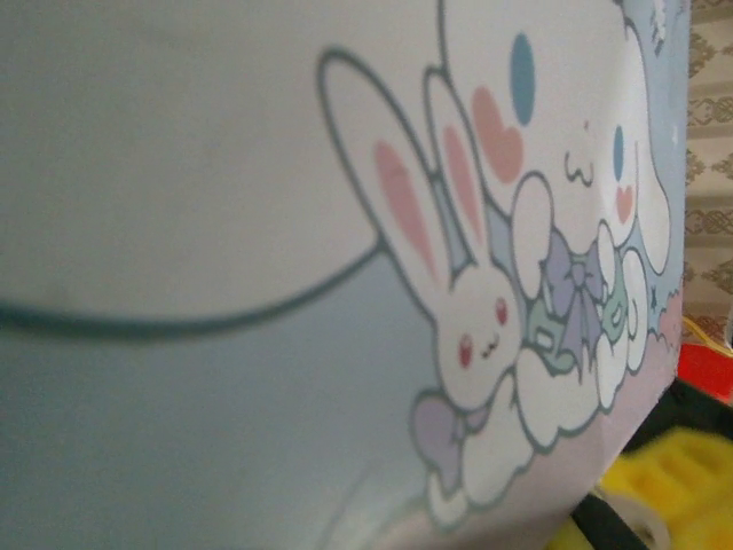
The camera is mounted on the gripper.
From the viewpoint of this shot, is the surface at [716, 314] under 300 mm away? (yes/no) no
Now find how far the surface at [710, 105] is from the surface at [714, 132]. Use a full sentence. The real-world distance between the surface at [714, 132] and the surface at [710, 105] is approximately 33 mm.
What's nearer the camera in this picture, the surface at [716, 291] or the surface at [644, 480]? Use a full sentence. In this photo, of the surface at [716, 291] and the surface at [644, 480], the one closer to the camera is the surface at [644, 480].
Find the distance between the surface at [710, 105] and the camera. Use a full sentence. From where the picture was taken, the surface at [710, 105] is about 562 mm away.
